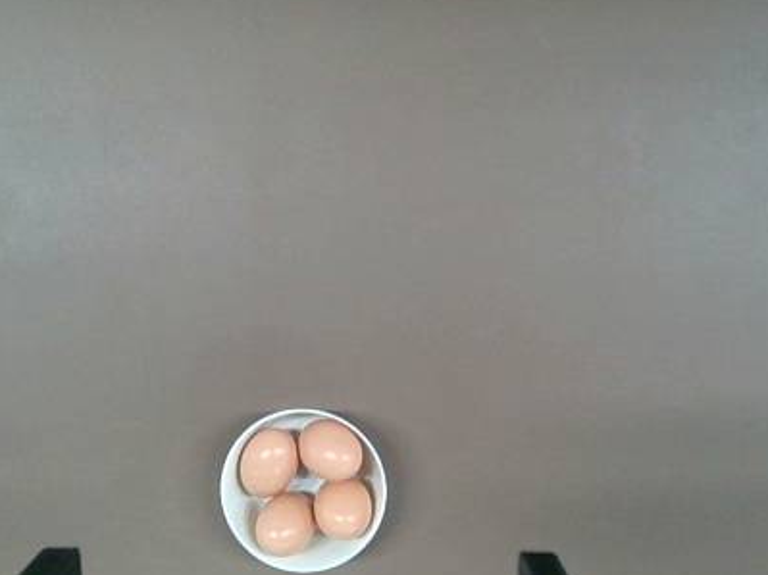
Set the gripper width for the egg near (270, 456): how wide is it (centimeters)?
4.1cm

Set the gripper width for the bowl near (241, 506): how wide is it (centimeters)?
12.1cm

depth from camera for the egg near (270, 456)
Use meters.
0.527m

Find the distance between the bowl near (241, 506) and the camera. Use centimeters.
54.8cm

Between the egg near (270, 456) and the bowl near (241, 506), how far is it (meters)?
0.052m

